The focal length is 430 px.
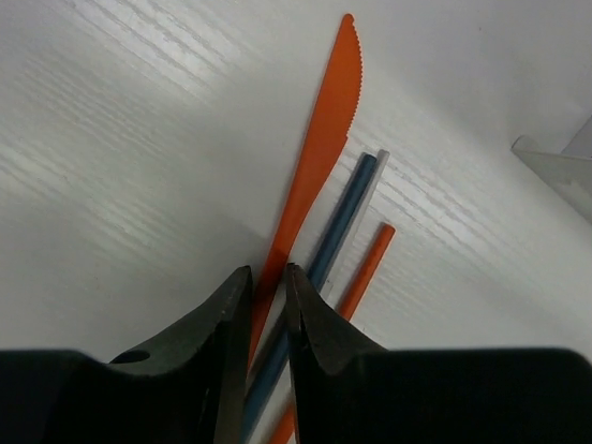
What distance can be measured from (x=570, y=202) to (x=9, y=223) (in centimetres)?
20.1

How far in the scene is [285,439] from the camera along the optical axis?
17.1cm

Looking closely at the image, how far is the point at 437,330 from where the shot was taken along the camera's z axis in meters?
0.171

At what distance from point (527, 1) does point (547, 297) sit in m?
0.113

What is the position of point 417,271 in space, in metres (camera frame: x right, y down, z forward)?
(0.046, 0.019, 0.163)

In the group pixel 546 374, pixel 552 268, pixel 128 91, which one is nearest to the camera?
pixel 546 374

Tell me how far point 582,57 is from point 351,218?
0.099 metres

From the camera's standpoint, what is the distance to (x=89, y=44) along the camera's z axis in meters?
0.125

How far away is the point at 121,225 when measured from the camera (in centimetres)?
14.1

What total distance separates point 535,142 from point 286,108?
0.300 feet

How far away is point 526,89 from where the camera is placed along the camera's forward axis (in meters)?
0.150

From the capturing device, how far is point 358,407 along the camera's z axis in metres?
0.032

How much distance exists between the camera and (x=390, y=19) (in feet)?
0.448

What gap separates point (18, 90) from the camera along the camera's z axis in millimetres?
125

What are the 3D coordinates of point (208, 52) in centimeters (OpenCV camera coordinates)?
(-2.7, -5.3, 13.1)

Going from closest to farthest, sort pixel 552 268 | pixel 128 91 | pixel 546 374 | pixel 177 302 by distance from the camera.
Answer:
pixel 546 374, pixel 128 91, pixel 177 302, pixel 552 268

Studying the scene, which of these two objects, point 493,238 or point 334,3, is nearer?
point 334,3

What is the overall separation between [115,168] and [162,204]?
1.9 cm

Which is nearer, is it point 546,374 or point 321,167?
point 546,374

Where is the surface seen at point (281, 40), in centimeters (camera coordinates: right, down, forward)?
(-0.5, -5.8, 13.3)

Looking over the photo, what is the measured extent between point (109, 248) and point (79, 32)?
68mm

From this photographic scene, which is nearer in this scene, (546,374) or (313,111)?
(546,374)

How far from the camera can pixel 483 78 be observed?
14.7 centimetres
